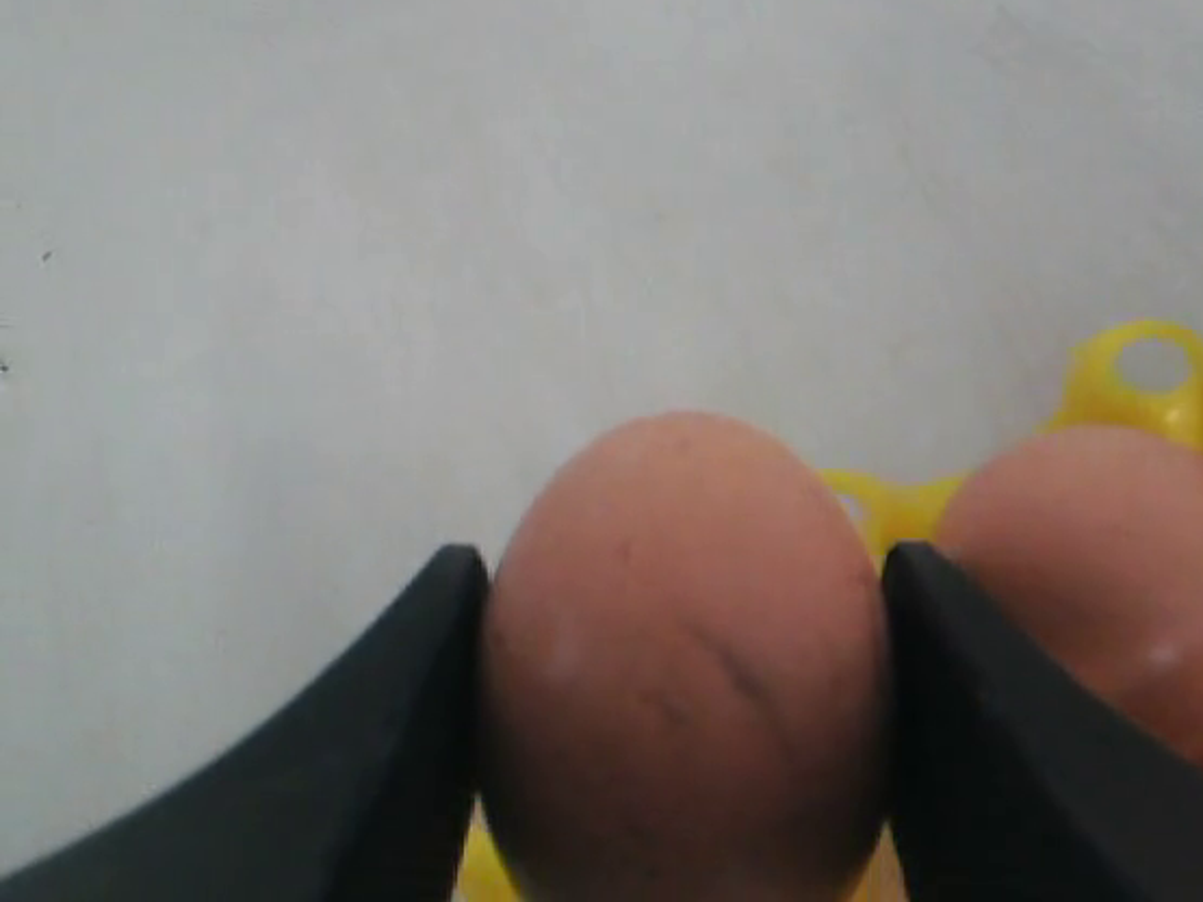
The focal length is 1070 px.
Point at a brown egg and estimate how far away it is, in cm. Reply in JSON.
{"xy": [686, 675], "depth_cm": 8.5}
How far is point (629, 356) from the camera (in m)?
0.224
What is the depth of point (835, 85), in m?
0.251
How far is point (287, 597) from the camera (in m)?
0.215
